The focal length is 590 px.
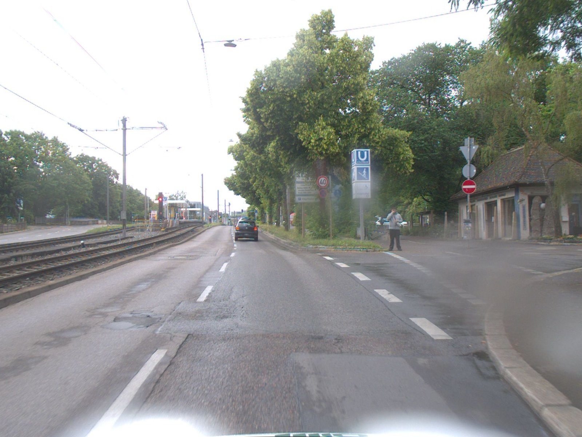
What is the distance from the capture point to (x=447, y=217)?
5120 cm

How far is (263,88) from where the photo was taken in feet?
103

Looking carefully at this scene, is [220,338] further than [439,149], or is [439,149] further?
[439,149]

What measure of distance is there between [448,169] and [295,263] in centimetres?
3211

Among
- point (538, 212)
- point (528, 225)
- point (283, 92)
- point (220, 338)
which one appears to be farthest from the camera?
point (528, 225)

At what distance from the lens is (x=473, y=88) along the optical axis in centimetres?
2996

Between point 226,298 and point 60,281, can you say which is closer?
point 226,298

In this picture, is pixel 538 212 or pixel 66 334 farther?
pixel 538 212

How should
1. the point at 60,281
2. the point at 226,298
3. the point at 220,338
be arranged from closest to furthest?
the point at 220,338, the point at 226,298, the point at 60,281

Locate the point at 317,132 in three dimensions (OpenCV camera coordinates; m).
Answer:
(1.37, -4.24, 30.24)

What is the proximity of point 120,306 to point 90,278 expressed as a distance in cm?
446

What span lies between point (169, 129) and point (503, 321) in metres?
34.9

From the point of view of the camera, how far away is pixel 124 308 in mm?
9416

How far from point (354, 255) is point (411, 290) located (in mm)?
8876

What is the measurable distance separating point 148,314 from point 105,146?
3338 centimetres

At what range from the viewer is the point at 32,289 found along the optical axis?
1064cm

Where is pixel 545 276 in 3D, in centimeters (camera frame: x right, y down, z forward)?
(554, 121, 1280)

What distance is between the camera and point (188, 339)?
7236 millimetres

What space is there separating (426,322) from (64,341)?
193 inches

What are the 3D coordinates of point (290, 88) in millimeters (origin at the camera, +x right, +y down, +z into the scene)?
(-17, -6376, 30152)

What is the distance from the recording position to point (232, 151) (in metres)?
53.3

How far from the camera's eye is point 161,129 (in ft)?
133

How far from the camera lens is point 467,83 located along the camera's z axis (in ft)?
108
